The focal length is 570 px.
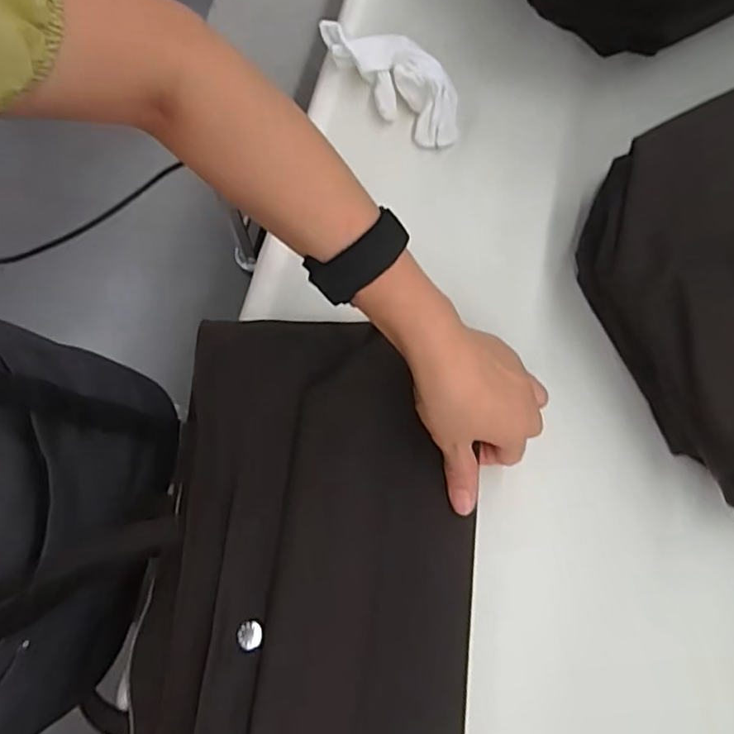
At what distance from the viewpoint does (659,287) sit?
0.39 m

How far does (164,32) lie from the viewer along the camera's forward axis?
227 millimetres

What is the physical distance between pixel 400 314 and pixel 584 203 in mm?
260

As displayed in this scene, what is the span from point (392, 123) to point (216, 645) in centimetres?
42.3

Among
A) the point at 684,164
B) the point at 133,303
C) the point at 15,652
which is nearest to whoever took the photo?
the point at 684,164

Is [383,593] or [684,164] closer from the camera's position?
[684,164]

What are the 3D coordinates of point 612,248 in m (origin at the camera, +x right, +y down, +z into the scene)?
(0.174, -0.086, 0.399)

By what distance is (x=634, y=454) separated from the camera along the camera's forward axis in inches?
18.30

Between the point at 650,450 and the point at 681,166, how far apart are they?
21.4cm

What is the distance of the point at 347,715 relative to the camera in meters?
0.42

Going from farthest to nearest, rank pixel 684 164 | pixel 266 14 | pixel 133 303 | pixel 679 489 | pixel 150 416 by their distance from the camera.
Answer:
pixel 133 303 > pixel 266 14 > pixel 150 416 > pixel 679 489 > pixel 684 164

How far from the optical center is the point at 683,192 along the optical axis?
36.5cm

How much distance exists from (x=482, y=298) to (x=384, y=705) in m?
0.29

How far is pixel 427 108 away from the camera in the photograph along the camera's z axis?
0.47 meters

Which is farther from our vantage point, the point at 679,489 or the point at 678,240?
the point at 679,489

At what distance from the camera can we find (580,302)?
46.7 cm

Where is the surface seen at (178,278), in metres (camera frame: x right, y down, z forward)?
(-0.521, -0.256, 1.563)

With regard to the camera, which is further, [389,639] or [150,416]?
[150,416]

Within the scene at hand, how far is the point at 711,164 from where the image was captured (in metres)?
0.36

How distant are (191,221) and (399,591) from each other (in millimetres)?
1311

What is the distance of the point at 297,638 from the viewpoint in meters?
0.43

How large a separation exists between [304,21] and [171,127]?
2.644 ft

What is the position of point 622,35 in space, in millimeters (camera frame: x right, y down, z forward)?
(194, -250, 397)
